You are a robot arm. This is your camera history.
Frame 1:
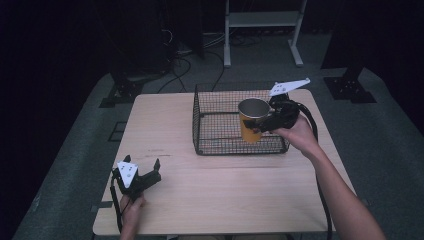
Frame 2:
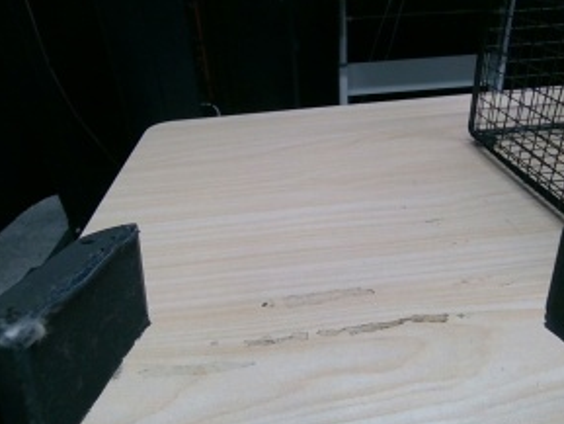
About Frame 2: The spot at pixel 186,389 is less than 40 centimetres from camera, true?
yes
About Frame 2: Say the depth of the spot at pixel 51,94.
about 126.8 centimetres
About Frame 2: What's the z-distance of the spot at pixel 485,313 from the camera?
about 19.5 centimetres
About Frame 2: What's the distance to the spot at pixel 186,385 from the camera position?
about 18.0 centimetres
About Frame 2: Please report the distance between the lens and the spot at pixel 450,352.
about 17.8 centimetres
